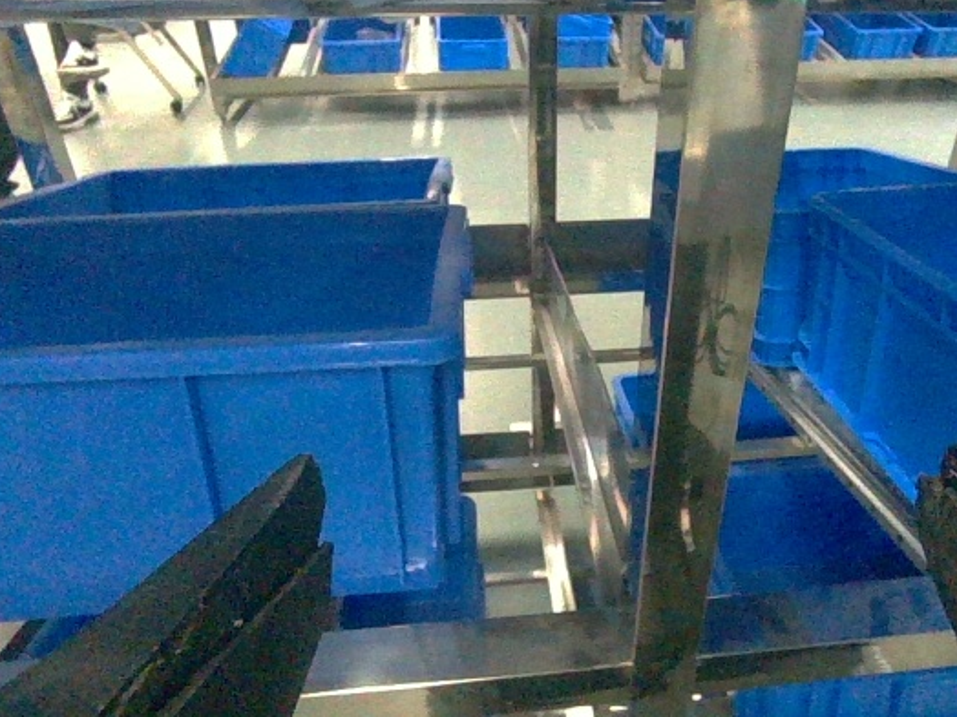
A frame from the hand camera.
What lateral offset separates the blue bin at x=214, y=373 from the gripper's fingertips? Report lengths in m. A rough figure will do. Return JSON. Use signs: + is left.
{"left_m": 0.18}
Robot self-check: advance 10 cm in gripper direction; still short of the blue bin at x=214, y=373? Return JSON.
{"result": true}
